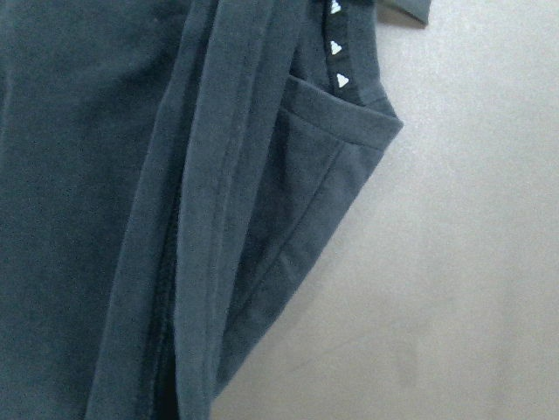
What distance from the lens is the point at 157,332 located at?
0.148 meters

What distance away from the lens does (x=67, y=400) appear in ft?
0.466

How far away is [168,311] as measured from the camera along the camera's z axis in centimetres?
15.0

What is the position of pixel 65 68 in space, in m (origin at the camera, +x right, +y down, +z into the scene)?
(-0.085, -0.055, 0.159)

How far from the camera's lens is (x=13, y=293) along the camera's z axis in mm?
143

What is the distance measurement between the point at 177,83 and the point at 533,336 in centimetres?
18.8

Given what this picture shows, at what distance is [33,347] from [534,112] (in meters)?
0.239

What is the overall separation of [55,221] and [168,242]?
0.042 metres

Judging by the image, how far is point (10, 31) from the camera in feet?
0.530

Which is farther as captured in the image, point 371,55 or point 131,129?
point 371,55

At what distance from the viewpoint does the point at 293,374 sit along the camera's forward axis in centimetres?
16.3

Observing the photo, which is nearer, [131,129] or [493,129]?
[131,129]

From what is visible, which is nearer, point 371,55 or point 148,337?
point 148,337

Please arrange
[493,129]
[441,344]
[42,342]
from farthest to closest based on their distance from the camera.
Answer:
[493,129] > [441,344] > [42,342]

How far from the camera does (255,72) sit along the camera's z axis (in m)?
0.166

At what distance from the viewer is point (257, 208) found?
0.169 m

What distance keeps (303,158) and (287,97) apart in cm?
2.8

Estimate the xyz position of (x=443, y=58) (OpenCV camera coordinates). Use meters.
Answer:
(0.079, -0.073, 0.196)

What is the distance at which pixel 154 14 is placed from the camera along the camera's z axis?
17.0 cm

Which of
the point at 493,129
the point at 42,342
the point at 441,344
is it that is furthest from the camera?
the point at 493,129

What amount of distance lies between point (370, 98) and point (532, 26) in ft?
0.327

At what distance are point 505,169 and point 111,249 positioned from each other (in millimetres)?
177

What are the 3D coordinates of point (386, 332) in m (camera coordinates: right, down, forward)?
(0.045, 0.052, 0.170)
